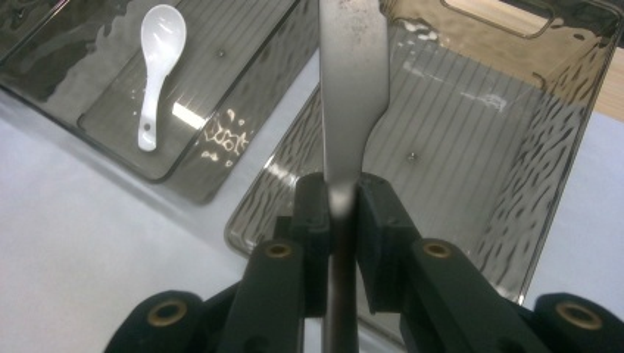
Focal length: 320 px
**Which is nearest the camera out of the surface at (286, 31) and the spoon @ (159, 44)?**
The surface at (286, 31).

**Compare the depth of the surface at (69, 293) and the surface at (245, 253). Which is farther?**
The surface at (69, 293).

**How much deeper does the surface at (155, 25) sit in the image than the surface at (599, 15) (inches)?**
2.6 inches.

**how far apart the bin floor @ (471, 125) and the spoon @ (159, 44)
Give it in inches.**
11.2 inches.

